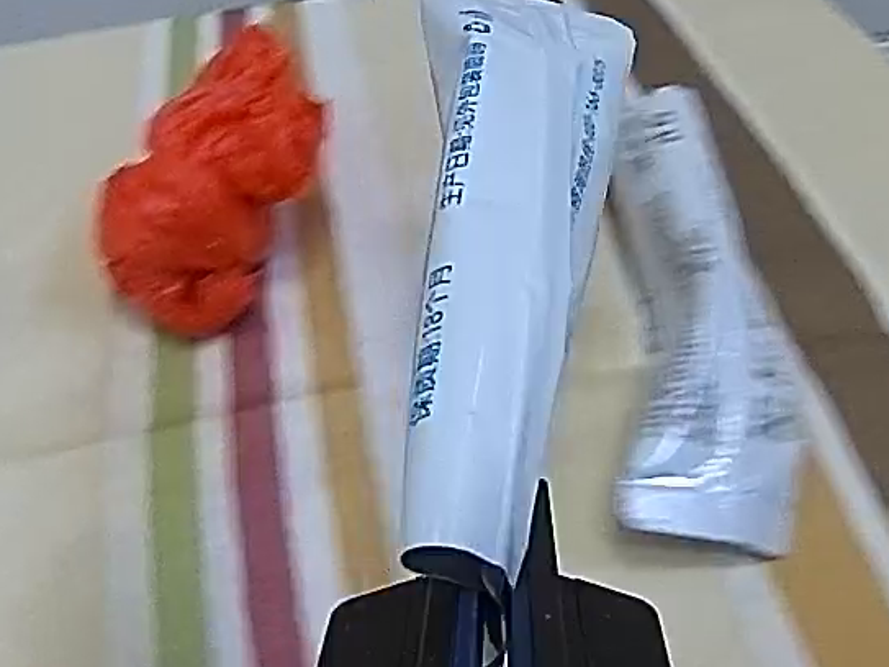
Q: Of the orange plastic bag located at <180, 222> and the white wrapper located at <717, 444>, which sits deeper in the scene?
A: The orange plastic bag
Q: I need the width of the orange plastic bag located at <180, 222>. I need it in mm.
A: 41 mm
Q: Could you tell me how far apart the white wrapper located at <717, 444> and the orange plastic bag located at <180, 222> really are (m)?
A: 0.138 m
